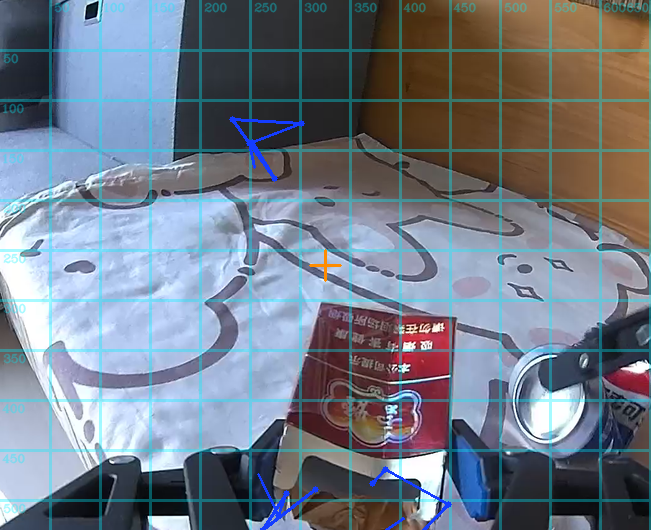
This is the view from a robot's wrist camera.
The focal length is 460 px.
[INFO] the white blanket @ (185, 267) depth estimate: 36.9cm
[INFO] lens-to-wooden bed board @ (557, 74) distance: 54.7cm
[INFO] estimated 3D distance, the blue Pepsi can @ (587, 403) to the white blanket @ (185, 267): 30.8cm
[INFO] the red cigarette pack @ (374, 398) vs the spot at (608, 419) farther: the spot at (608, 419)
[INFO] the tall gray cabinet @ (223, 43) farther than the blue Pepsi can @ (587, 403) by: 34.5cm
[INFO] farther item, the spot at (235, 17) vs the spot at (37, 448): the spot at (37, 448)
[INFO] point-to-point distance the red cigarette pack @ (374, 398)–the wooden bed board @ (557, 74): 59.9cm
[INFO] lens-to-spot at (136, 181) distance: 50.5cm
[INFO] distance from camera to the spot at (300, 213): 50.1cm
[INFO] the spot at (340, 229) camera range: 47.6cm
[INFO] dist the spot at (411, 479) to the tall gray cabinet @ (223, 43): 56.4cm
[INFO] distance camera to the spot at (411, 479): 11.6cm
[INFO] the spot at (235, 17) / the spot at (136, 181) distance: 24.2cm
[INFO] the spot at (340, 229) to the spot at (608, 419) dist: 33.0cm
